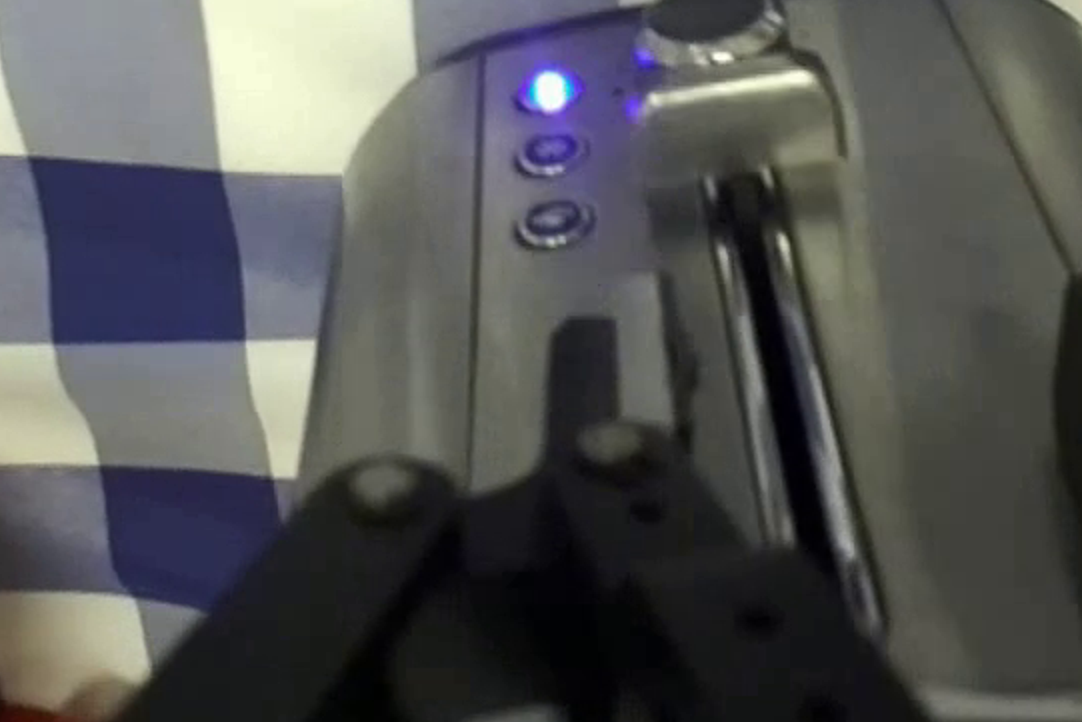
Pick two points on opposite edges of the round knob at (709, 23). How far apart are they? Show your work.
Real size ~ 2.2 cm
Opposite edges: (641, 27), (783, 19)
Size in the image = sqrt((783 - 641)**2 + (27 - 19)**2) = 142 px
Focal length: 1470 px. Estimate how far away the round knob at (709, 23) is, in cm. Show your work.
Distance from the camera = focal length * real size / size in the image = 1470 * 2.2 / 142 = 22.8 cm
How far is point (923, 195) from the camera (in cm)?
20.5
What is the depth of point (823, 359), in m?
0.18
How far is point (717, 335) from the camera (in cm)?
19.2
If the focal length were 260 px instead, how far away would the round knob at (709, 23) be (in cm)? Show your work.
Distance from the camera = focal length * real size / size in the image = 260 * 2.2 / 142 = 4.0 cm
